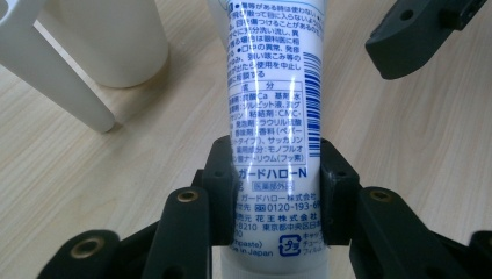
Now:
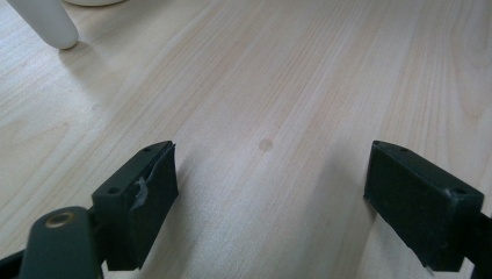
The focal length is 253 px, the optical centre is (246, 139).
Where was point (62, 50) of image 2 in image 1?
[103, 133]
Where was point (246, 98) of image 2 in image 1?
hidden
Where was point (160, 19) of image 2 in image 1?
[176, 100]
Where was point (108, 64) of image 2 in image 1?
[139, 145]
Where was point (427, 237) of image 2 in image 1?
on the gripper
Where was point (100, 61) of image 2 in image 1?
[132, 141]
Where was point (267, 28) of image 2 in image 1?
hidden
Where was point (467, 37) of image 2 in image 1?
[413, 121]
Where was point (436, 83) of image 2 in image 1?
[383, 164]
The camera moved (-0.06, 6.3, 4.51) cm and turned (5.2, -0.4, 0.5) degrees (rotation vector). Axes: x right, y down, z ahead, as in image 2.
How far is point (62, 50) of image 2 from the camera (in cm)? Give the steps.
In image 1: (103, 133)
Lens distortion: small
With the camera's turn undone = (103, 133) rotated by (-5.2, 0.4, -0.5) degrees = (105, 157)
Shift in y = 157 − 50 = 107 px
Pixels from centre = 157 − 139 = 18 px
Depth = (focal length × move down − pixels from centre × move ahead) ÷ shift = (253 × 6.3 − 18 × 4.51) ÷ 107 = (1593.9 − 81.18) ÷ 107 = 1512.72 ÷ 107 = 14.1 cm
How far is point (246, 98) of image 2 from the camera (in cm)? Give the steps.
In image 1: hidden, so can't triangulate
Depth by eye ≈ 12.8 cm
